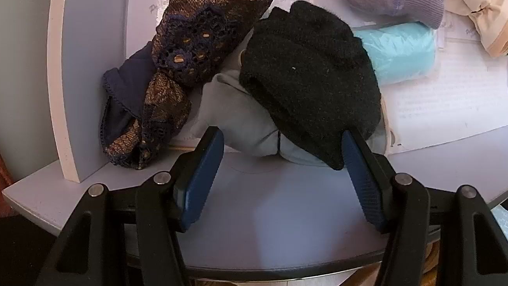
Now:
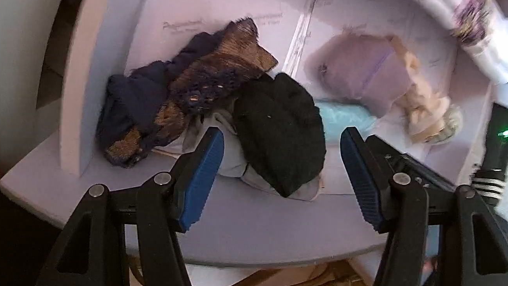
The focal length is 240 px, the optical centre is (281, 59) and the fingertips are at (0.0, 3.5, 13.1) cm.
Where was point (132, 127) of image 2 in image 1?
[132, 119]
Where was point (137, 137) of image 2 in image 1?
[135, 127]
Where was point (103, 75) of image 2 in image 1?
[93, 73]
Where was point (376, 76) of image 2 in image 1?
out of view
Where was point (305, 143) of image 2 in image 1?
[352, 91]
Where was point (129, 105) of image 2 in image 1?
[118, 93]
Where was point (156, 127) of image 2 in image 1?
[147, 107]
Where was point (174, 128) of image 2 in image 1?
[171, 105]
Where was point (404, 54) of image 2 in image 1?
out of view
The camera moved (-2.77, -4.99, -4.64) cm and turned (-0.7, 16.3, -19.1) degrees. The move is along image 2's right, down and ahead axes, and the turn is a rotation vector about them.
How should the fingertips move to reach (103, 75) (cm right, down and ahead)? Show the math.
Match in image 1: (93, 73)
Lens distortion: too large to triangulate
Estimated depth ≈ 12.2 cm
Right of the camera ≈ -11.4 cm
Down from the camera ≈ 1.0 cm
From the fingertips = (right, down, depth) - fingertips = (-11.4, 1.0, 12.2) - (0.0, 3.5, 13.1) = (-11.4, -2.5, -0.9) cm
Is that point where the fingertips would close? no
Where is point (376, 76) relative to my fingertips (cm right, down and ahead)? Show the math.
Match in image 1: out of view, so can't triangulate
Estimated depth ≈ 17.7 cm
Right of the camera ≈ 7.5 cm
Down from the camera ≈ 1.3 cm
From the fingertips = (right, down, depth) - fingertips = (7.5, 1.3, 17.7) - (0.0, 3.5, 13.1) = (7.5, -2.2, 4.6) cm
Is that point where the fingertips would close? no
